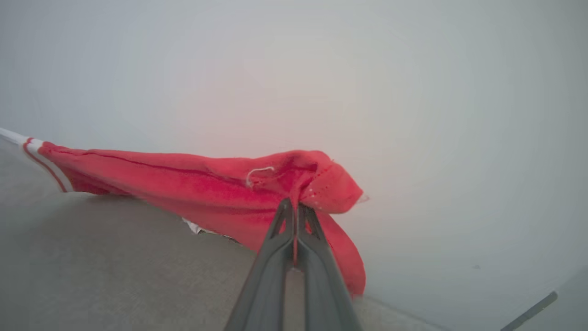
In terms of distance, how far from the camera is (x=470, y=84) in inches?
8.49

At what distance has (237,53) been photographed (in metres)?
0.302

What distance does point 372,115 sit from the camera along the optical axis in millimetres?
272

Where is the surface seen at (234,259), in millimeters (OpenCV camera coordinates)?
(-68, 86, 253)

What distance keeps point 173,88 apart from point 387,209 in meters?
0.403

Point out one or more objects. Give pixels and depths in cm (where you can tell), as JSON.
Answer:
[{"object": "thin dark bar", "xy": [528, 312]}, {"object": "garment", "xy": [184, 184]}, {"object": "plain pale wall", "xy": [413, 92], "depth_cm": 24.0}]

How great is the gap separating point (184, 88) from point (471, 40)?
38.7cm

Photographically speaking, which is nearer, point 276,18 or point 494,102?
point 494,102

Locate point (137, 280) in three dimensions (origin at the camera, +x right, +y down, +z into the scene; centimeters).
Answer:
(-15.6, 9.6, 22.0)

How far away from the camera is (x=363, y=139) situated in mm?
292

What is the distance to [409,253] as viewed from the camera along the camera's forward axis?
14.21 inches

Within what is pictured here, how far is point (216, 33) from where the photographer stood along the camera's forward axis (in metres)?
0.300

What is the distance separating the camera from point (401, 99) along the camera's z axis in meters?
0.249

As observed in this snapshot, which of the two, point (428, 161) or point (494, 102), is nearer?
point (494, 102)

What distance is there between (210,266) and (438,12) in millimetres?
331

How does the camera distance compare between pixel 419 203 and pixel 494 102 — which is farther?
pixel 419 203

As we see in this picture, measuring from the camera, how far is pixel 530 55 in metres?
0.185

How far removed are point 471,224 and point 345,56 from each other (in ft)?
0.865
